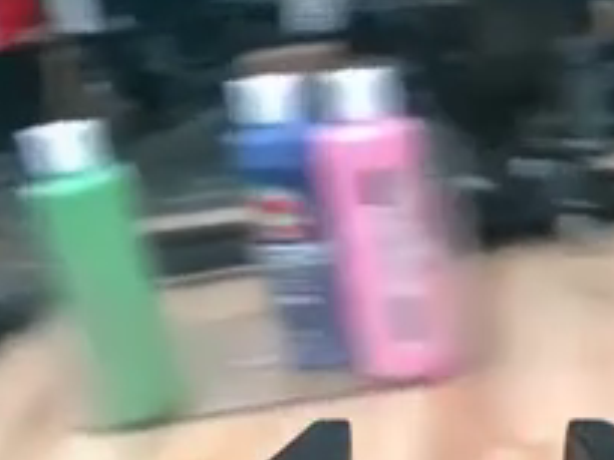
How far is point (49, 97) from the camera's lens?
5024 millimetres

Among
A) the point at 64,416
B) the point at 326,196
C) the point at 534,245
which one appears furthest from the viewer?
the point at 534,245

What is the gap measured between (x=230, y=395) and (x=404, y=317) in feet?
0.376

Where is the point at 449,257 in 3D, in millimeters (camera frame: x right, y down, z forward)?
(78, 15, 521)

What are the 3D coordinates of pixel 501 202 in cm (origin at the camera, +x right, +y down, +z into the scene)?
(14.2, -1.9, 70.5)

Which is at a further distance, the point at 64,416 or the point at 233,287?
the point at 233,287

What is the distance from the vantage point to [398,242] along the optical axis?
504mm

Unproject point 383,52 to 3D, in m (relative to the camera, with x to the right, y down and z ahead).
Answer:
(0.045, -0.100, 0.560)

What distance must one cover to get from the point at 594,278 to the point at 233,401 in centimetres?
24.6

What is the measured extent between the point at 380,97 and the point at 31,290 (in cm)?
37.8

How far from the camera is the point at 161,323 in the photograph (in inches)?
21.68

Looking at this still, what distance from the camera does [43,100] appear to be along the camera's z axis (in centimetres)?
503.0

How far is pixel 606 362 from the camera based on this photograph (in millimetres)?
505

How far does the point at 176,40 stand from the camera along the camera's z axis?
4863 mm

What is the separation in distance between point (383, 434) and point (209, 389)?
13.1 centimetres

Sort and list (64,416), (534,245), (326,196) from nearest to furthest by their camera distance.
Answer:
(326,196) < (64,416) < (534,245)

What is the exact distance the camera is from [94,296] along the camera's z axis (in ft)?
1.726

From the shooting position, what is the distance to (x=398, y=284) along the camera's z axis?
0.510 m

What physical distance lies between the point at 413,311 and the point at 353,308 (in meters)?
0.035

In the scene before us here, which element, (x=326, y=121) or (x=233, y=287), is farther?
(x=233, y=287)

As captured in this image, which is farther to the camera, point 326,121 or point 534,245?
point 534,245

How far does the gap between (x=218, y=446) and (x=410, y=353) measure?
0.370ft

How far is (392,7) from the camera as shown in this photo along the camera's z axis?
0.549 meters
